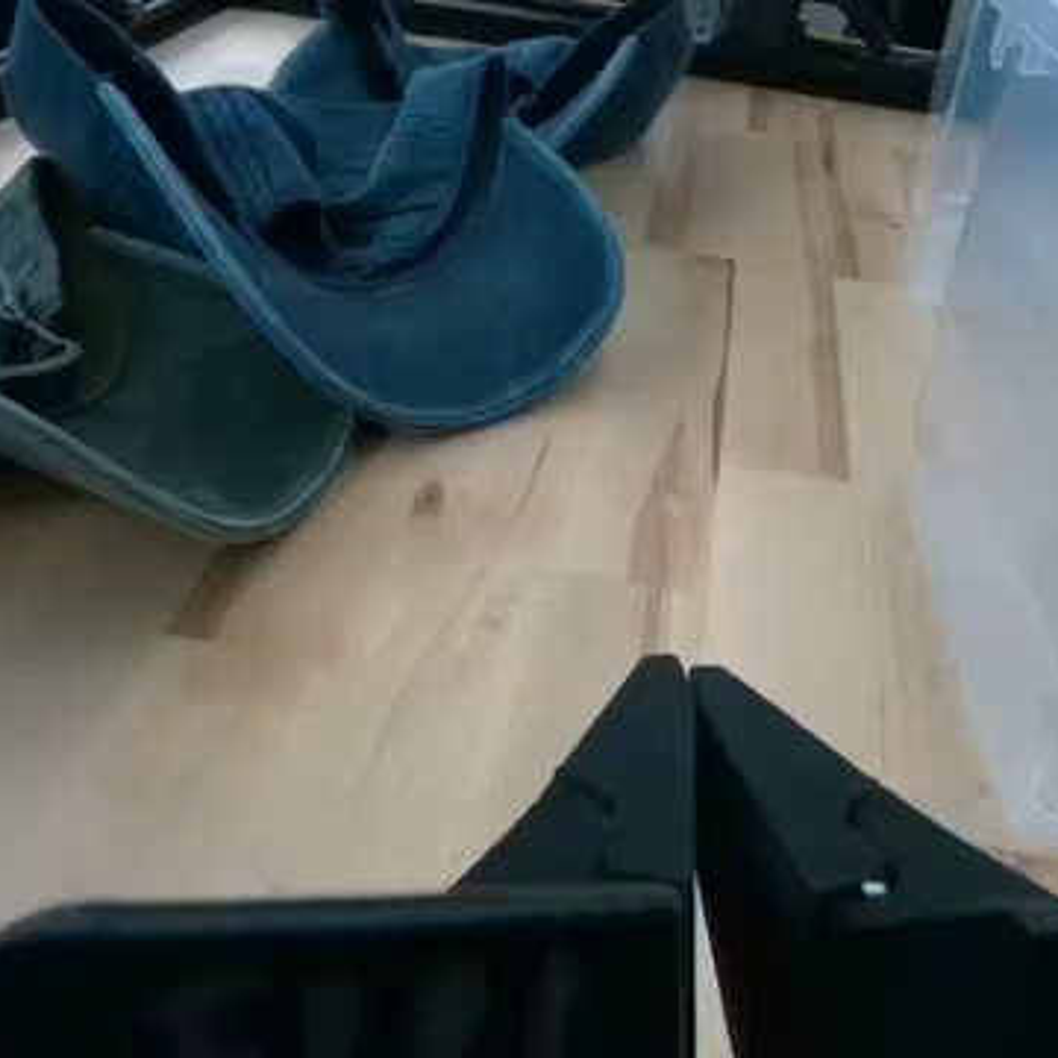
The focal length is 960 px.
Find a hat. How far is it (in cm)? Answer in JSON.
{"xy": [404, 236], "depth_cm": 19.9}
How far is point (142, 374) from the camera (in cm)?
18.3
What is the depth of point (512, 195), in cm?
20.3
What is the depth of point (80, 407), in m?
0.178
